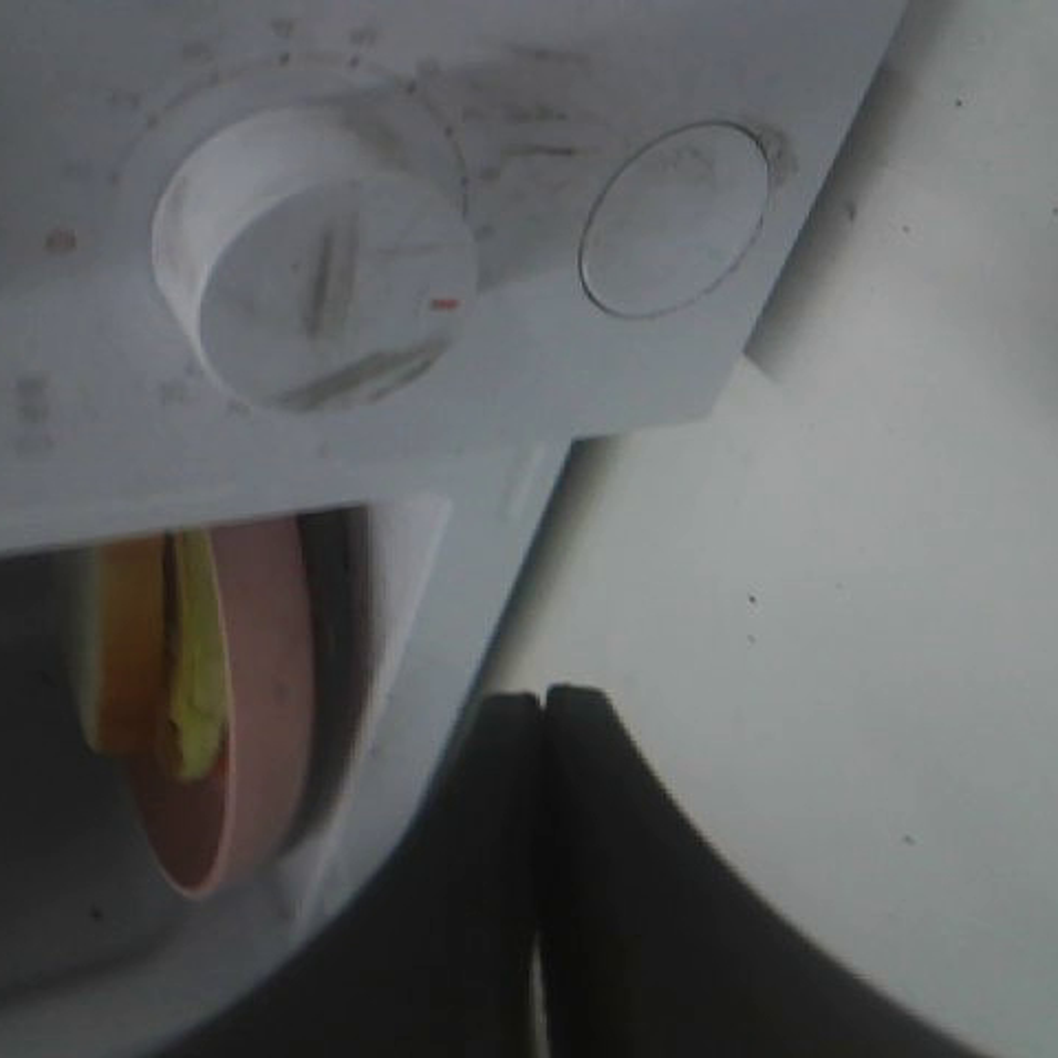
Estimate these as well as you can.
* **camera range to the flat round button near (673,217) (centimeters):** 18
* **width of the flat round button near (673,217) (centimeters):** 4
